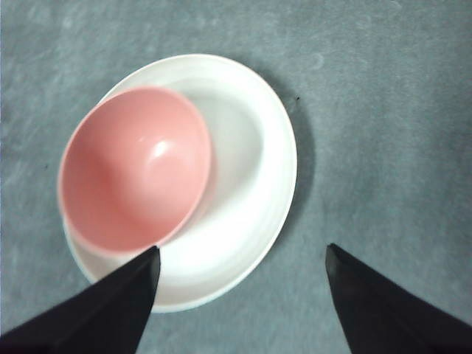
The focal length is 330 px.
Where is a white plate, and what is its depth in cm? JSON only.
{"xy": [237, 223], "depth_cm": 25.6}
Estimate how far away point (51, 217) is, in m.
0.316
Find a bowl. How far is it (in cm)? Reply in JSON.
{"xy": [136, 161], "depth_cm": 29.2}
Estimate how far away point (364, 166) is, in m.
0.243
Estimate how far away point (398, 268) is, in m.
0.219
